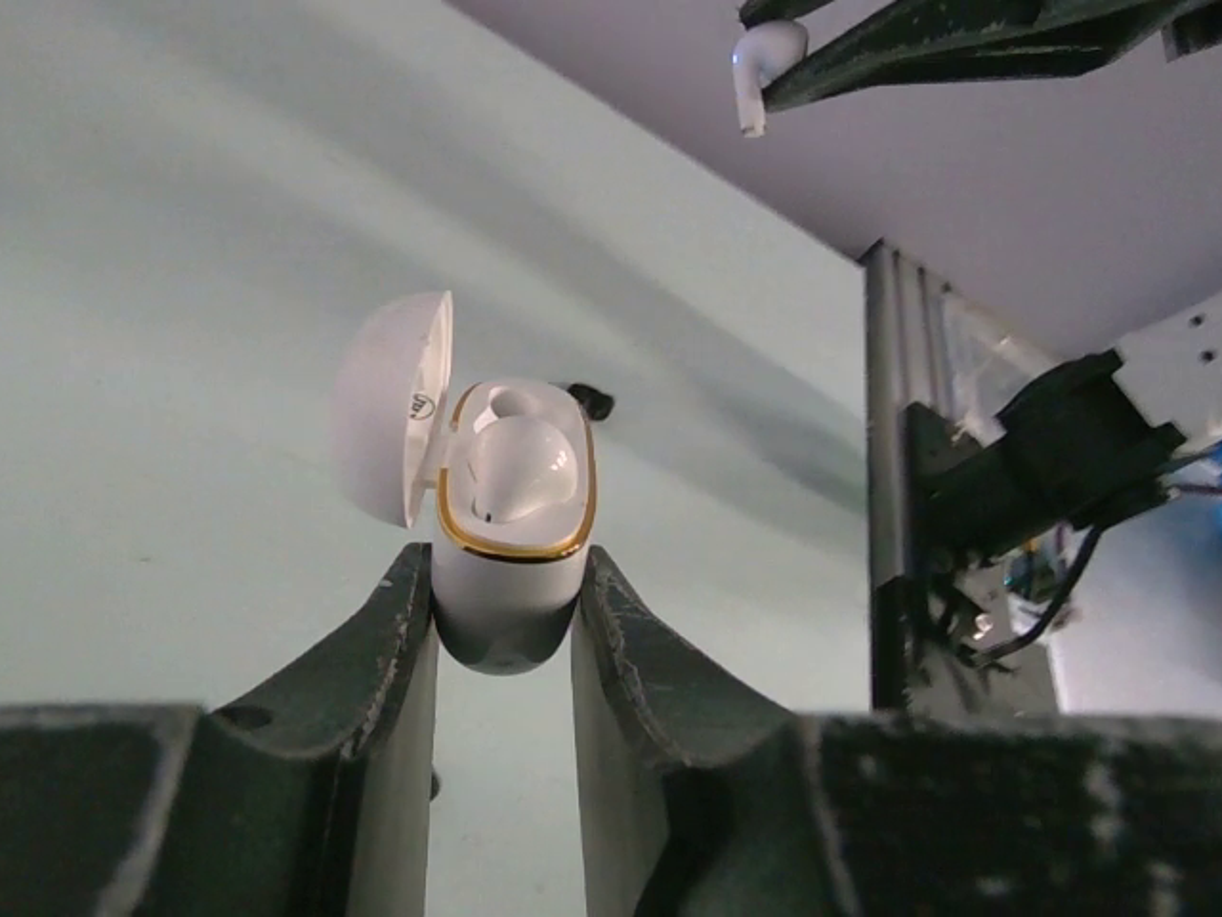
Is the small white earbud at (x=520, y=453) more than 3 centimetres wide, edge to edge? Write 1 for yes and 0 for no.
0
Depth estimate for the small white earbud at (x=520, y=453), please. A rough figure will do. Say it as you would aloud.
Eleven centimetres.
